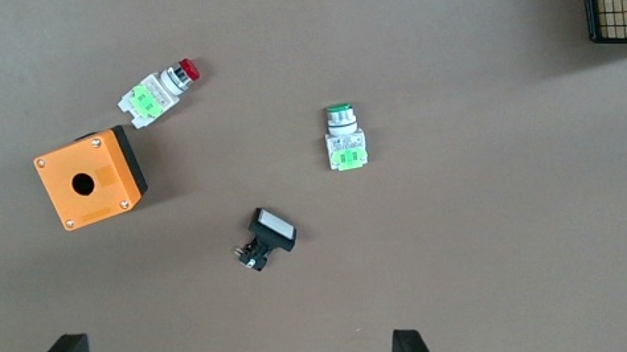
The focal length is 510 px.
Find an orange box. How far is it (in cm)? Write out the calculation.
Position in the image: (91, 177)
Edges: (50, 197), (137, 160)
Span in pixels = √((137 − 50)² + (197 − 160)²) = 95 px
True span ≈ 8.9 cm
Distance from the camera = focal length × true span / span in pixels = 510 × 8.9 / 95 = 47.8 cm
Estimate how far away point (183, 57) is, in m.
0.52
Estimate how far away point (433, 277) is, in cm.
57.0
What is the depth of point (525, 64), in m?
0.52
